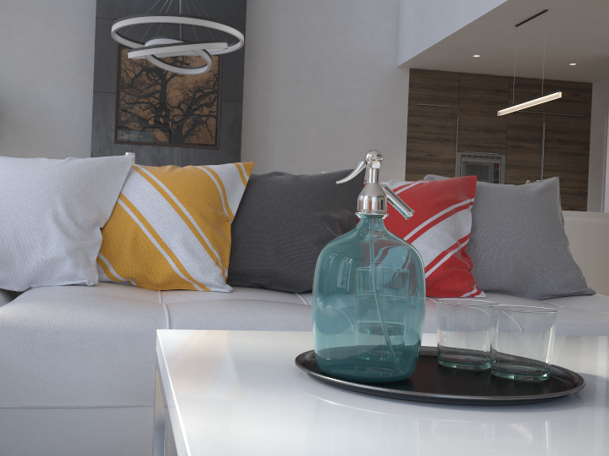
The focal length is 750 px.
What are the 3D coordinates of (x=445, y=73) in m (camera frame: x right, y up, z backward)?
(1.58, 1.74, -8.56)

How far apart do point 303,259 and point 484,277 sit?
2.07 ft

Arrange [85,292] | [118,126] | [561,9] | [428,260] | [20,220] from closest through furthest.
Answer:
[85,292] < [20,220] < [428,260] < [561,9] < [118,126]

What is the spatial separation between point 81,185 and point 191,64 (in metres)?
5.60

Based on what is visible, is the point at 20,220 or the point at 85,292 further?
the point at 20,220

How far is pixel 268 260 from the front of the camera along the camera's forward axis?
2.24 metres

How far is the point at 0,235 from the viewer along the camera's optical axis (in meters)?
2.10

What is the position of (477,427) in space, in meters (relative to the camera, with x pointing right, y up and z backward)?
(0.15, -0.17, -0.66)

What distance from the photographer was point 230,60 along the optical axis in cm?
768

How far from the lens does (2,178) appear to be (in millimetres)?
2198

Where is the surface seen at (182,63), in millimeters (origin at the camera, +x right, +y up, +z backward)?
(-1231, 1657, -7555)

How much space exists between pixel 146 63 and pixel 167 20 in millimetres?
2345

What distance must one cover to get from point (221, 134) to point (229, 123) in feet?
0.48

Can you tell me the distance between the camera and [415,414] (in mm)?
698

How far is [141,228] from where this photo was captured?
7.15ft

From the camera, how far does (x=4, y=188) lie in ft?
7.11

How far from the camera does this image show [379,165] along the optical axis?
2.86 feet

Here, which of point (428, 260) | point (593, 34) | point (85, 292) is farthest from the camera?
point (593, 34)

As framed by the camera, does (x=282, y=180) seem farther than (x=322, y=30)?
No

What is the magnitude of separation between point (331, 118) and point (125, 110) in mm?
2232

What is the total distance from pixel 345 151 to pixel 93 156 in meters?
2.70

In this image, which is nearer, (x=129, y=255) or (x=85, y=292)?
(x=85, y=292)

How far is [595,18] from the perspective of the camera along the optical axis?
6.42 m
